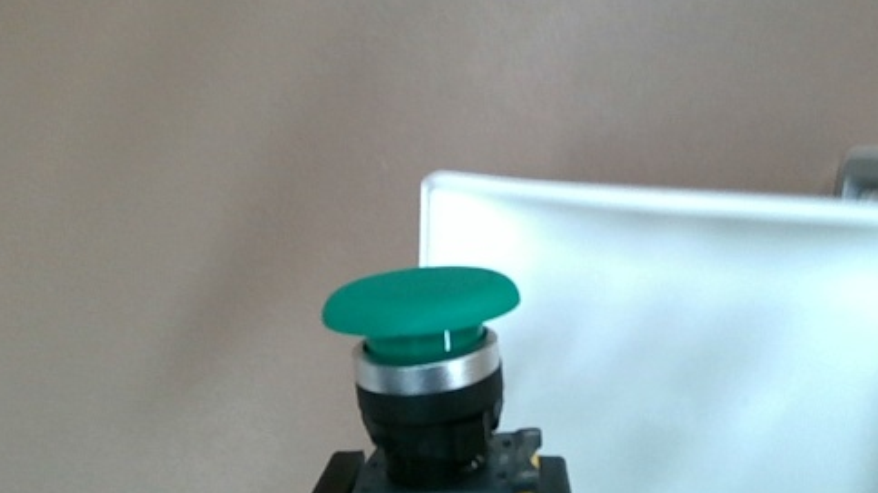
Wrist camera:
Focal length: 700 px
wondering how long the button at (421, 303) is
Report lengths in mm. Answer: 35
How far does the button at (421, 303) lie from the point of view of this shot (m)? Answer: 0.13
